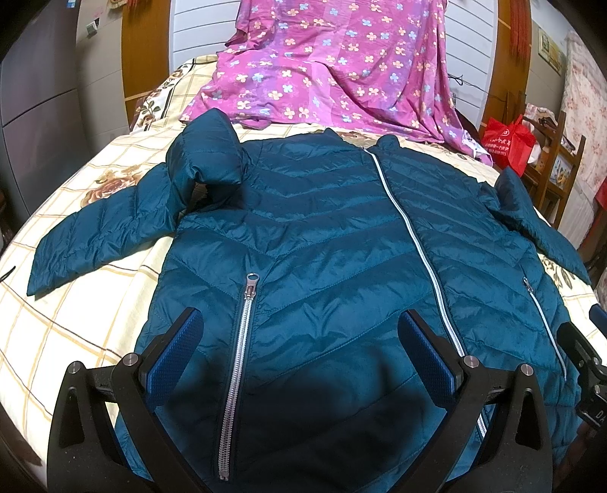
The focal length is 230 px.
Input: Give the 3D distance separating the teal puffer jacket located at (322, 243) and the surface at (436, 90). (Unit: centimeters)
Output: 103.4 cm
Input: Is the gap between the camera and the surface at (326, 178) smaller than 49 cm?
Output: yes
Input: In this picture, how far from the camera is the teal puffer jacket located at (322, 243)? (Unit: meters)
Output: 0.233 m
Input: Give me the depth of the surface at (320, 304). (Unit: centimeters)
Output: 18.3 cm
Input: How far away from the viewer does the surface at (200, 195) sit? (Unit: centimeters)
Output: 26.1 cm
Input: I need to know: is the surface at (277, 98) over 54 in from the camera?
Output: no
